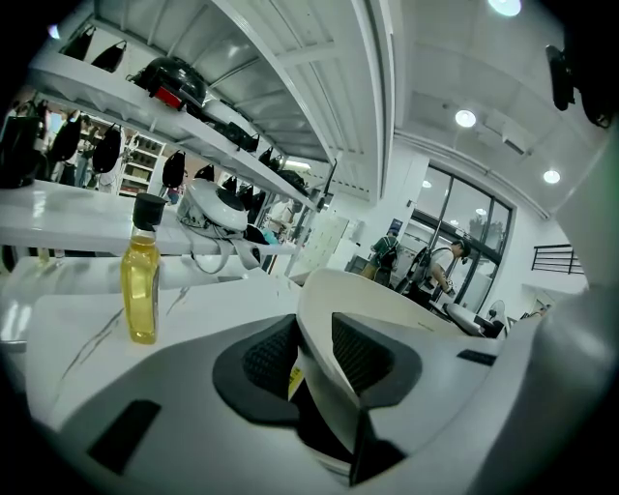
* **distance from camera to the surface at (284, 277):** 0.6 m
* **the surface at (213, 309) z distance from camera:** 0.3 m
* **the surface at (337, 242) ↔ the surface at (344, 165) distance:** 1.8 m
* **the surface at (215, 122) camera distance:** 0.4 m
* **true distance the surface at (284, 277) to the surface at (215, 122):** 0.7 m
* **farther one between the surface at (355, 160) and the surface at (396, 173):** the surface at (396, 173)
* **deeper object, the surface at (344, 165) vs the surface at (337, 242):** the surface at (337, 242)
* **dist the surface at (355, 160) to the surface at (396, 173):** 1.9 m
